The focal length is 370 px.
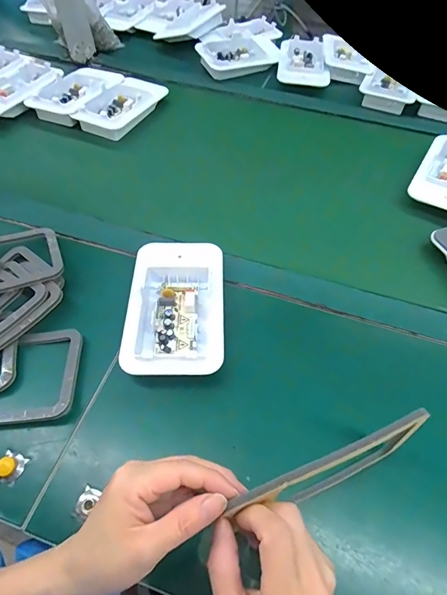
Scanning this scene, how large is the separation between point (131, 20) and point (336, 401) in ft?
3.309

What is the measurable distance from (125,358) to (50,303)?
0.392ft

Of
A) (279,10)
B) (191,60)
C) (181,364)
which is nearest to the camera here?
(181,364)

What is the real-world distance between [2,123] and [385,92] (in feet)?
2.323

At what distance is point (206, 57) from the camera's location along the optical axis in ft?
2.496

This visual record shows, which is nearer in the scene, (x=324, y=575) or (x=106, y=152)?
(x=324, y=575)

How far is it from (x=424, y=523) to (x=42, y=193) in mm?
711

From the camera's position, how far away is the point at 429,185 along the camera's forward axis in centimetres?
55.1

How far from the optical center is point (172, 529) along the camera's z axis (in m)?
0.223

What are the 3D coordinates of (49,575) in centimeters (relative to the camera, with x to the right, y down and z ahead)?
(-10.9, 17.4, 23.0)

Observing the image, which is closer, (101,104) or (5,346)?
(5,346)

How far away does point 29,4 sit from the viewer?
3.050 feet

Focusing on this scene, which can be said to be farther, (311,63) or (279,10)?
(279,10)

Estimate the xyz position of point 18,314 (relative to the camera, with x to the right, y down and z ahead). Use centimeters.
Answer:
(-22.0, 1.8, 39.5)

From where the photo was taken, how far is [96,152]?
2.122 feet

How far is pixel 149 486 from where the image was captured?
0.764 feet

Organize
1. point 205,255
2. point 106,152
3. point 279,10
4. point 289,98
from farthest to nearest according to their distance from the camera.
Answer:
point 279,10 > point 289,98 > point 106,152 > point 205,255

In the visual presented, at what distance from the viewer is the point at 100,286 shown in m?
0.558

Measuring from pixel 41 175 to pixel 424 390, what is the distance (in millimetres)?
674

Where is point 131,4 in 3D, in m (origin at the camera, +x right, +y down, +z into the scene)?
(-0.237, -0.759, 0.952)

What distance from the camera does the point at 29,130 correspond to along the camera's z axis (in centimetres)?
66.4

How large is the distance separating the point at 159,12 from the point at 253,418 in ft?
3.348

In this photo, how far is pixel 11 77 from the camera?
703 mm
